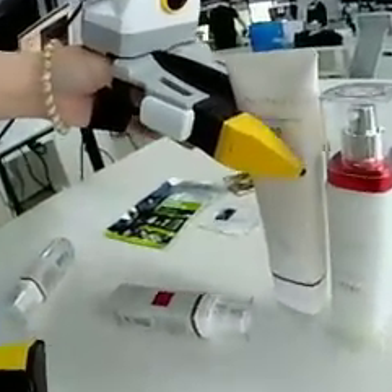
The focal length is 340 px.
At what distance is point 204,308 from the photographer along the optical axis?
0.795 ft

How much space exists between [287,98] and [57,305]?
30.1 cm

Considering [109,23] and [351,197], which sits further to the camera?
[109,23]

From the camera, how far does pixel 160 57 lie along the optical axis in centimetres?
22.8

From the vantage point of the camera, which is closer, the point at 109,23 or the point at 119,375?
the point at 109,23

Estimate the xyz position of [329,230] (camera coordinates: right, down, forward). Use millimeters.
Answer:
(77, 20, 188)

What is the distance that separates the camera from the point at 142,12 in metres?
0.191

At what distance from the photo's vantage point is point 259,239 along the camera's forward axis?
0.351 meters

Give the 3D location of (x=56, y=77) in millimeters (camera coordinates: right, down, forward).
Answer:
(-103, -85, 225)

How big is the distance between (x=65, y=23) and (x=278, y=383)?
30.17 inches

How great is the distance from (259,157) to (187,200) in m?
0.284

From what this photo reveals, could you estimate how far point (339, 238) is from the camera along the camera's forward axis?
181mm

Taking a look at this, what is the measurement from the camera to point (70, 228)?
0.490 metres

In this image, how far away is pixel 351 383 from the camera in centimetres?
17.9

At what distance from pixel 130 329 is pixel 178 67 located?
216 millimetres

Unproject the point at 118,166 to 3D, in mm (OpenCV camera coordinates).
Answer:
(-163, -60, 703)

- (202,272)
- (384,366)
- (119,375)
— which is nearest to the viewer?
(384,366)

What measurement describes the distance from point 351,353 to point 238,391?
0.081m

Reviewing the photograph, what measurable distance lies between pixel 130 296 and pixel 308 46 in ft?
8.899

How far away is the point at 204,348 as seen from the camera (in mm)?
241

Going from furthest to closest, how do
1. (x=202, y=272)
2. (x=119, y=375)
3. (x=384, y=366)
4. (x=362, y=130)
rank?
(x=202, y=272)
(x=119, y=375)
(x=384, y=366)
(x=362, y=130)

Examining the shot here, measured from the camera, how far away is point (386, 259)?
0.169 m

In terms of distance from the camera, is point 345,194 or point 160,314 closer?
point 345,194
